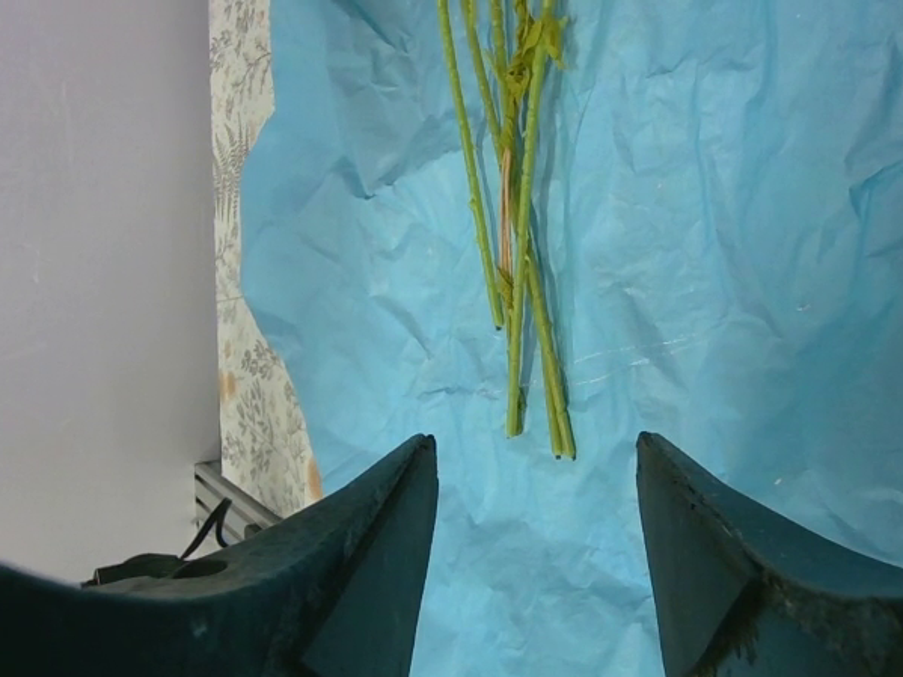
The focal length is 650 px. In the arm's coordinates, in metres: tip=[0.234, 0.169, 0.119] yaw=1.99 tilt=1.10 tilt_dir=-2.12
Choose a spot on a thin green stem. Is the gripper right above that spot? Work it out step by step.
Thin green stem: at (456, 89)
Where the gripper would land: (771, 411)
Gap right in the image ≈ -0.161 m
Gap up in the image ≈ 0.148 m
Image right, in the arm's axes = (cos(yaw), sin(yaw)) = (cos(1.99), sin(1.99)) = (-0.407, 0.913)
Image up, in the arm's axes = (-sin(yaw), cos(yaw)) = (-0.913, -0.407)
Move = gap right · image right + gap up · image up = -0.161 · (-0.407, 0.913) + 0.148 · (-0.913, -0.407) = (-0.070, -0.207) m
Target = tip + move = (0.234, 0.169) + (-0.070, -0.207) = (0.164, -0.038) m
Length of the move = √((-0.070)² + (-0.207)²) = 0.219 m
Lined up (within 0.02 m)? 0.219 ≥ 0.02, so no
